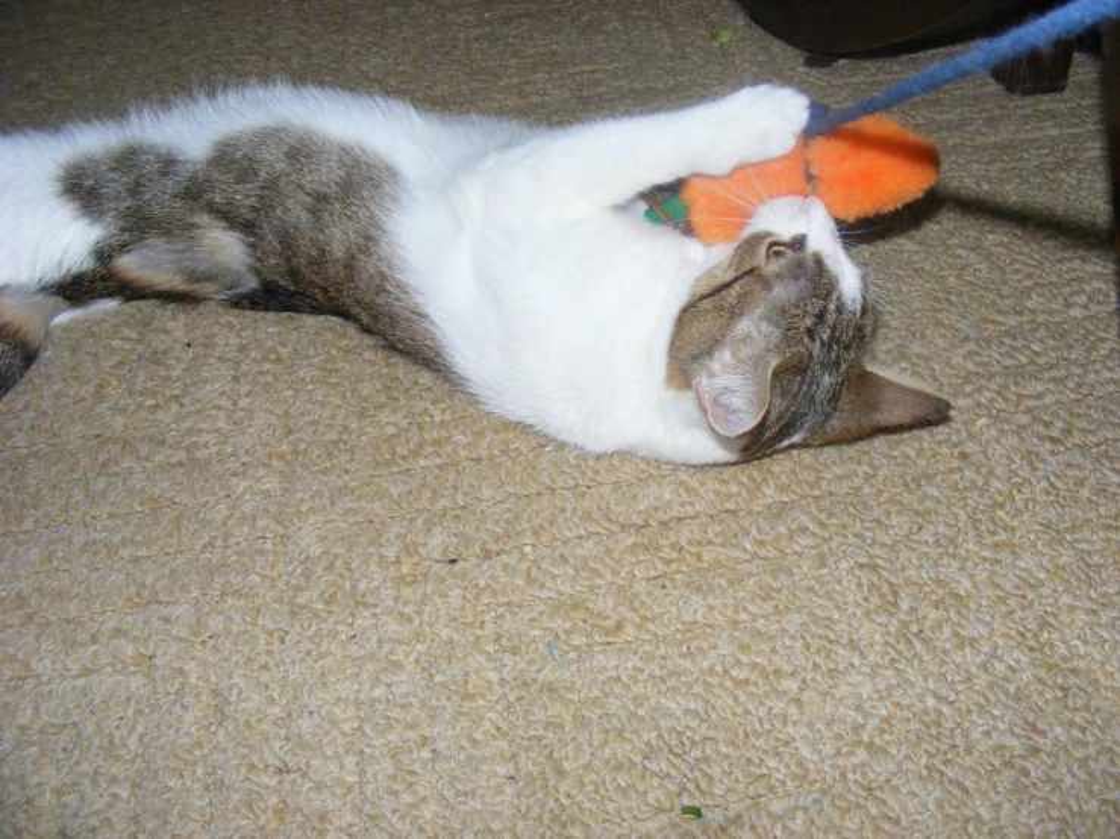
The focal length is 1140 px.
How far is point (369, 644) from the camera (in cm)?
49.9
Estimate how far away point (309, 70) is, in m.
0.654
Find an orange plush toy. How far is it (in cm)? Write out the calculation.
Location: (819, 171)
Edges: (649, 214), (934, 153)
Size in pixels = √((934 - 649)² + (214 - 153)²) = 291 px
True size ≈ 12.5 cm
Distance from the camera = focal length × true size / size in pixels = 1140 × 12.5 / 291 = 49.0 cm
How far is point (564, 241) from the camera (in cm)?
49.5
